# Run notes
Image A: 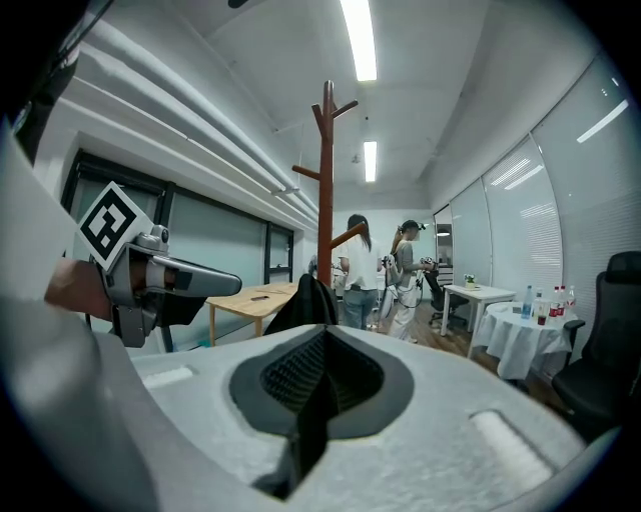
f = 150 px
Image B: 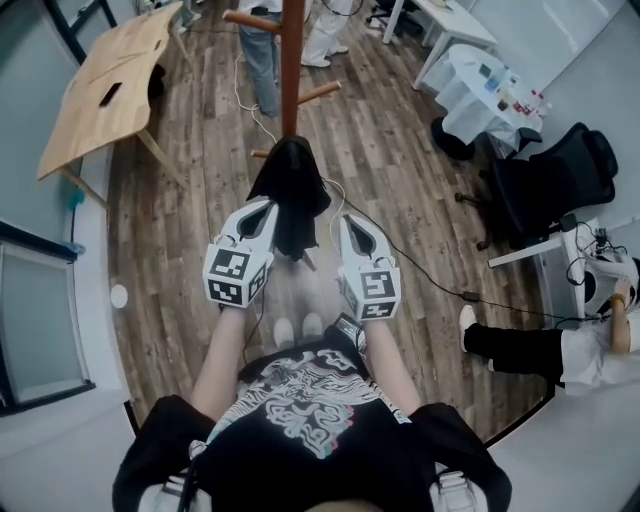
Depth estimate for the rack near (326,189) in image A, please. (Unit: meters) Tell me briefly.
Its depth is about 0.35 m.
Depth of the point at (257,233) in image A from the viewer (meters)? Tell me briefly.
About 2.55 m.
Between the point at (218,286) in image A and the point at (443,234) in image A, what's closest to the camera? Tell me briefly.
Closer: the point at (218,286) in image A
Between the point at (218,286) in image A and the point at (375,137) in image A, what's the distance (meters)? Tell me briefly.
My estimate is 3.48 m.
